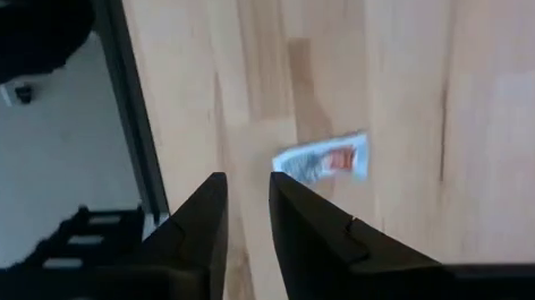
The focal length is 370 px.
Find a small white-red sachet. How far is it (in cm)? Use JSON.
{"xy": [324, 159], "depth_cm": 22.8}
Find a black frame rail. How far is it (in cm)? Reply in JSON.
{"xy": [127, 75], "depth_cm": 24.2}
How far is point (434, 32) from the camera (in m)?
0.194
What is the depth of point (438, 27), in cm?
19.3
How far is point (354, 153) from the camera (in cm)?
22.3
